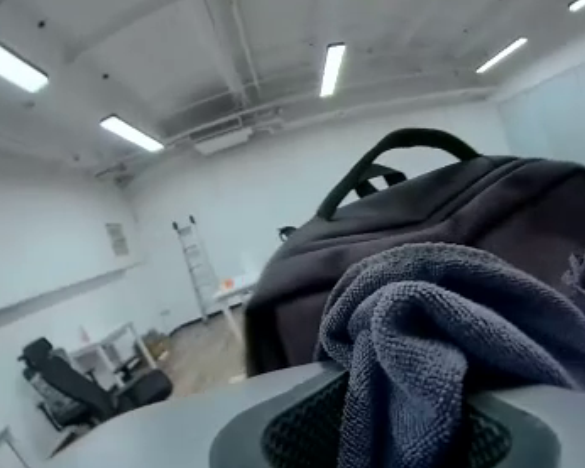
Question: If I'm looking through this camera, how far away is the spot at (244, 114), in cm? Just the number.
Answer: 397.8

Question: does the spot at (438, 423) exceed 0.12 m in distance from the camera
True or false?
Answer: False.

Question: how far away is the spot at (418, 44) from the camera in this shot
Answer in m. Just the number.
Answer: 3.629

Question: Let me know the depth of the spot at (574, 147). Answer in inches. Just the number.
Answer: 104.1

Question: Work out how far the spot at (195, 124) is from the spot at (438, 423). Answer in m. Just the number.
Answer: 4.968

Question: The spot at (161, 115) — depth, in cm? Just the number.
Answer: 386.0

